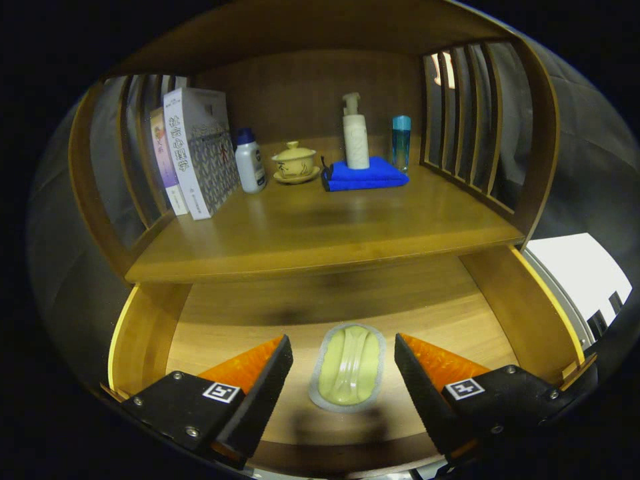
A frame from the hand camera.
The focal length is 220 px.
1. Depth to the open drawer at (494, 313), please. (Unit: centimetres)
22.9
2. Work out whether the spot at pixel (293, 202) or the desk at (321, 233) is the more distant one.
spot at pixel (293, 202)
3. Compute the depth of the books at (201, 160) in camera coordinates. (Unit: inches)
10.8
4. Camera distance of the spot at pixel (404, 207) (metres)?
0.276
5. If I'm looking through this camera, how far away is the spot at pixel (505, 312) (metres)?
0.203
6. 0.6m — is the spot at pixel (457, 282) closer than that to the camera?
Yep.
